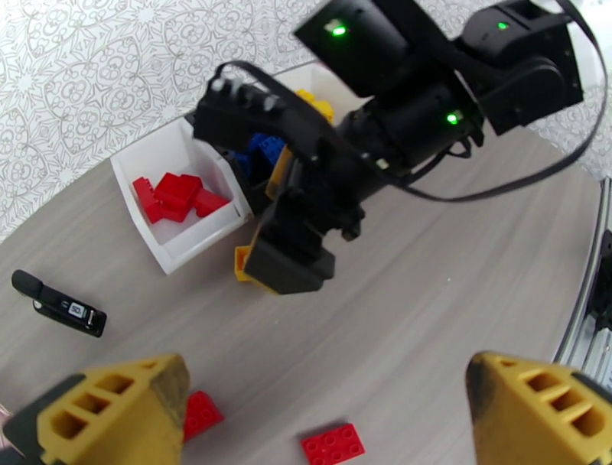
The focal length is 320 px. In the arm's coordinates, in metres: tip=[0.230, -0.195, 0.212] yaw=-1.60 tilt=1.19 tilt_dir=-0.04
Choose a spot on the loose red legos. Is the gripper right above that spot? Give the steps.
Loose red legos: pixel (333, 443)
Spot straight below the gripper: (318, 423)
Gap right in the image ≈ 0.012 m
Gap up in the image ≈ -0.022 m
Image right, in the arm's axes = (cos(yaw), sin(yaw)) = (cos(-1.60), sin(-1.60)) = (-0.029, -1.000)
Image up, in the arm's axes = (-sin(yaw), cos(yaw)) = (1.000, -0.029)
Move = gap right * image right + gap up * image up = 0.012 * (-0.029, -1.000) + (-0.022) * (1.000, -0.029) = (-0.022, -0.011) m
New position = tip + move = (0.230, -0.195) + (-0.022, -0.011) = (0.208, -0.206) m
Length of the move = sqrt((-0.022)^2 + (-0.011)^2) = 0.025 m
Lined up (within 0.02 m)? 0.025 >= 0.02, so no
